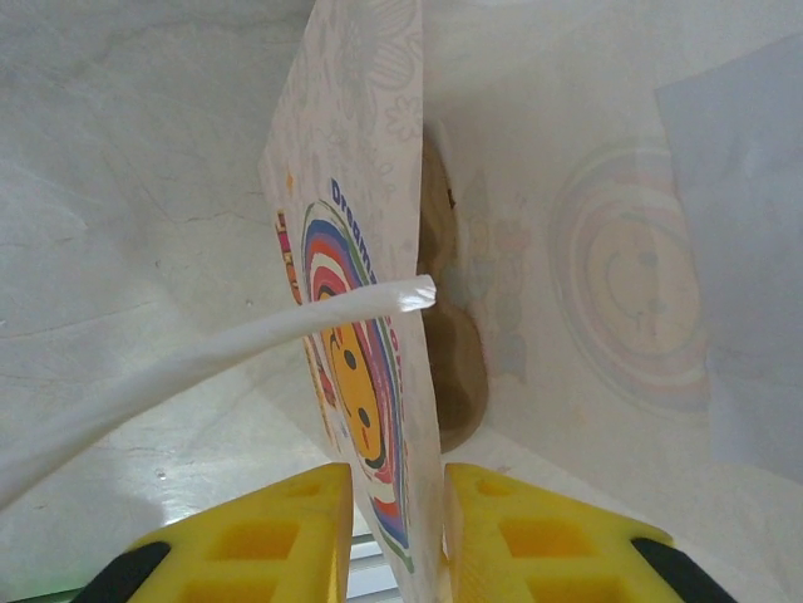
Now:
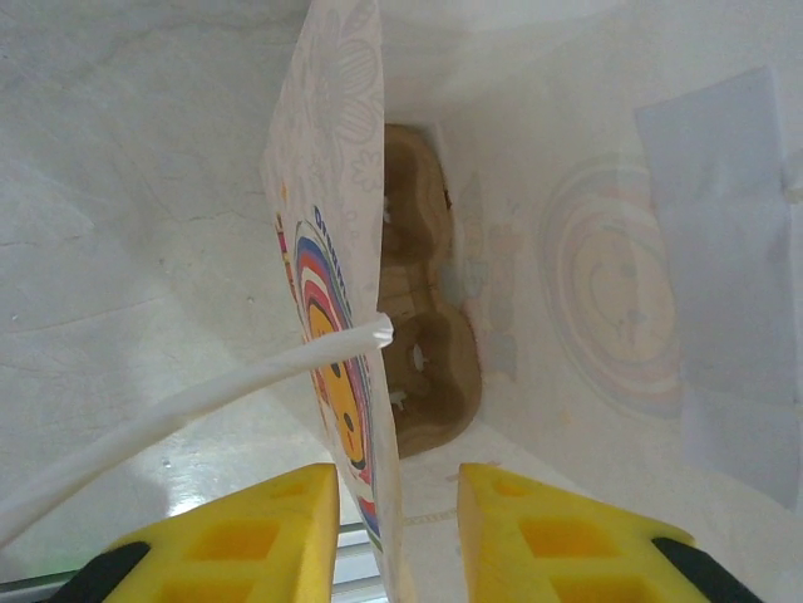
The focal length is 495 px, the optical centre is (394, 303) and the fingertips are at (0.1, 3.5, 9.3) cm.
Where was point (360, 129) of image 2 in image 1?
[396, 74]
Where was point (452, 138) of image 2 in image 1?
[455, 135]
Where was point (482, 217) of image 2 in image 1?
[488, 215]
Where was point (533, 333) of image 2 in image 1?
[544, 331]
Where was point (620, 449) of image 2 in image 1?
[641, 446]
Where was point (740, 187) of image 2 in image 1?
[772, 161]
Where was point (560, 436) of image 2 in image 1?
[574, 437]
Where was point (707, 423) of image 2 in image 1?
[736, 414]
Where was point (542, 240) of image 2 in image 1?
[552, 233]
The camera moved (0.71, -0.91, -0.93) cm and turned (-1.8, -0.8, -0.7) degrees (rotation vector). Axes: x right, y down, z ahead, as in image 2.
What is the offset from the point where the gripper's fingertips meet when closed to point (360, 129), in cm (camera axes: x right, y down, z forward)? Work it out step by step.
Match in image 1: (396, 74)
Lens distortion: small
Without the rotation = (396, 74) rotated by (1.8, 0.8, 0.7) degrees = (406, 55)
Disparity in y = 55 - 129 = -74 px
Pixels from centre = 55 - 303 = -248 px
Depth = (focal length · move down - pixels from centre · move ahead) / disparity = (495 · (-0.91) - (-248) · (-0.93)) / (-74) = (-450.45 - 230.64) / (-74) = -681.09 / (-74) = 9.2 cm
Right of the camera = (x - centre x) · depth / focal length = (360 - 394) · 9.2 / 495 = -0.6 cm
Down from the camera = (y - centre y) · depth / focal length = (129 - 303) · 9.2 / 495 = -3.2 cm
From the fingertips = (right, down, depth) - fingertips = (-0.6, -3.2, 9.2) - (0.1, 3.5, 9.3) = (-0.7, -6.7, -0.1) cm
Would closing now pinch that exact spot? no
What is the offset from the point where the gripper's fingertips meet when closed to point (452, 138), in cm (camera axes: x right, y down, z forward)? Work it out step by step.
Match in image 1: (455, 135)
Lens distortion: small
Without the rotation = (455, 135) rotated by (1.8, 0.8, 0.7) degrees = (465, 118)
Disparity in y = 118 - 138 = -20 px
Pixels from centre = 118 - 303 = -185 px
Depth = (focal length · move down - pixels from centre · move ahead) / disparity = (495 · (-0.91) - (-185) · (-0.93)) / (-20) = (-450.45 - 172.05) / (-20) = -622.5 / (-20) = 31.1 cm
Right of the camera = (x - centre x) · depth / focal length = (452 - 394) · 31.1 / 495 = 3.6 cm
Down from the camera = (y - centre y) · depth / focal length = (138 - 303) · 31.1 / 495 = -10.4 cm
From the fingertips = (right, down, depth) - fingertips = (3.6, -10.4, 31.1) - (0.1, 3.5, 9.3) = (3.5, -13.9, 21.8) cm
Would closing now pinch that exact spot? no
